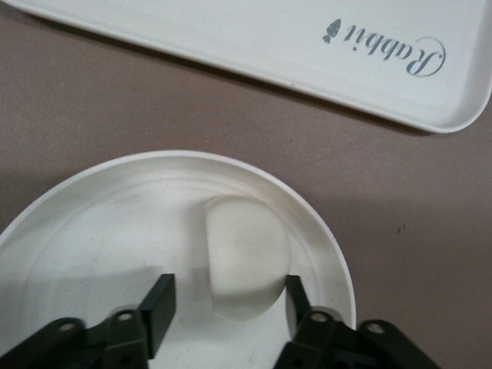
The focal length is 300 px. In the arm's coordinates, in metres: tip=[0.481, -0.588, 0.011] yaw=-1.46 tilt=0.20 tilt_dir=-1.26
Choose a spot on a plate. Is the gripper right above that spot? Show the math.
Plate: pixel (92, 231)
Where the gripper would land: (229, 300)
Offset right in the image ~ -0.073 m
Offset up in the image ~ 0.040 m
Image right, in the arm's axes = (cos(yaw), sin(yaw)) = (cos(-1.46), sin(-1.46)) = (0.111, -0.994)
Image up, in the arm's axes = (-sin(yaw), cos(yaw)) = (0.994, 0.111)
Move = offset right * image right + offset up * image up = -0.073 * (0.111, -0.994) + 0.040 * (0.994, 0.111) = (0.032, 0.077) m
Goal = tip + move = (0.481, -0.588) + (0.032, 0.077) = (0.513, -0.511) m
Length of the move = sqrt(0.032**2 + 0.077**2) = 0.083 m
Lined up (within 0.02 m)? 0.083 >= 0.02, so no
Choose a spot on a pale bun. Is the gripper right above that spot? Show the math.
Pale bun: pixel (246, 257)
Where the gripper would land: (229, 300)
Offset right in the image ~ 0.006 m
Offset up in the image ~ 0.029 m
Image right, in the arm's axes = (cos(yaw), sin(yaw)) = (cos(-1.46), sin(-1.46)) = (0.111, -0.994)
Image up, in the arm's axes = (-sin(yaw), cos(yaw)) = (0.994, 0.111)
Move = offset right * image right + offset up * image up = 0.006 * (0.111, -0.994) + 0.029 * (0.994, 0.111) = (0.029, -0.003) m
Goal = tip + move = (0.481, -0.588) + (0.029, -0.003) = (0.510, -0.591) m
Length of the move = sqrt(0.029**2 + (-0.003)**2) = 0.029 m
Lined up (within 0.02 m)? 0.029 >= 0.02, so no
